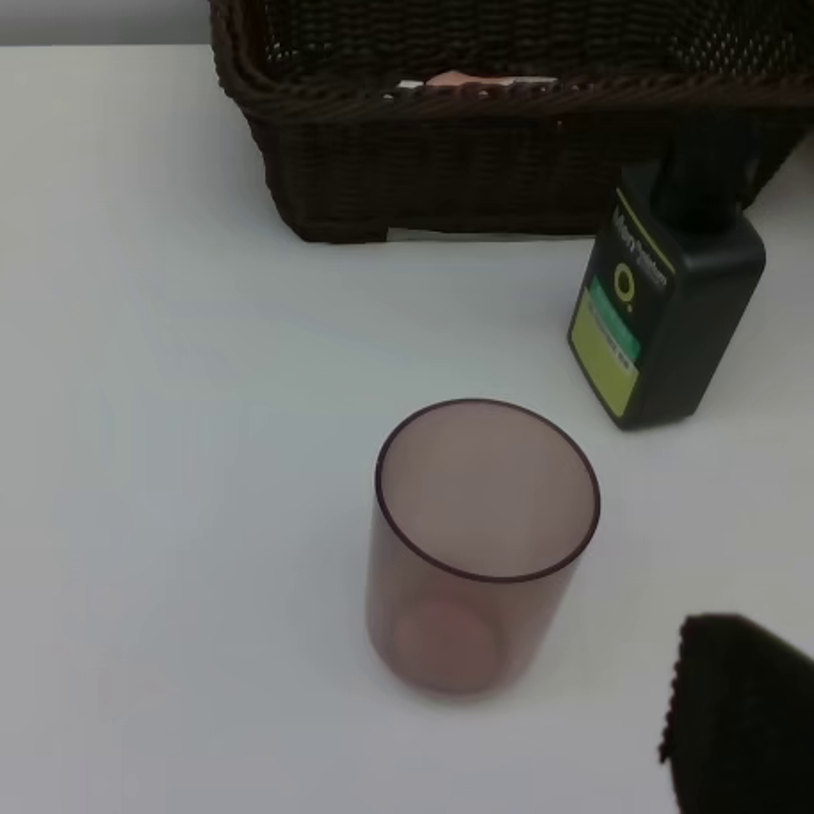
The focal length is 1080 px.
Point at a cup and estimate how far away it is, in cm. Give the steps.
Pixel: (481, 544)
Edge pixels: (472, 697), (493, 400)
Size in pixels = sqrt((493 - 472)**2 + (697 - 400)**2) = 298 px
True size ~ 10.3 cm
Depth = focal length * true size / size in pixels = 1080 * 10.3 / 298 = 37.3 cm
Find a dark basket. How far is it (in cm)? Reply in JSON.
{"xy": [512, 120], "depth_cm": 46.6}
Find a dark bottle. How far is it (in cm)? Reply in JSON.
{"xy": [665, 307], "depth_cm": 40.4}
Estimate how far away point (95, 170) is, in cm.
56.9
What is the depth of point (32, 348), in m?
0.485
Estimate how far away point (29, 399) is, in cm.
46.5
